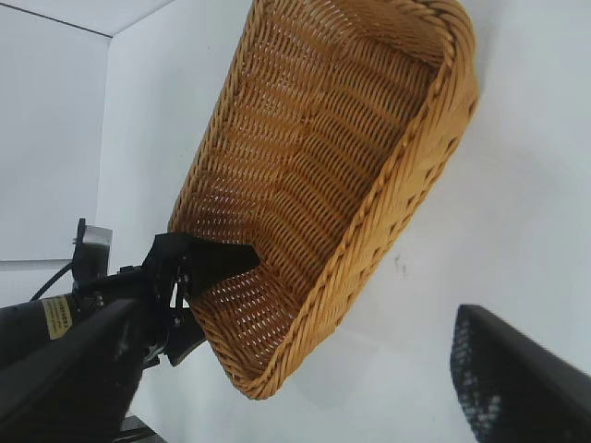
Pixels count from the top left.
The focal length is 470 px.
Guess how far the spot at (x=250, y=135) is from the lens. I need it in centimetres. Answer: ~40.2 cm
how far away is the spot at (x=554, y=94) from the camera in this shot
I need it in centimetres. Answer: ~28.0 cm
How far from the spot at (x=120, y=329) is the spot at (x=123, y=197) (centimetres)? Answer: ~61.3 cm
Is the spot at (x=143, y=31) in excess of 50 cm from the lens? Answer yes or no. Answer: Yes
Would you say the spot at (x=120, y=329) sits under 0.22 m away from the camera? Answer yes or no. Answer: Yes
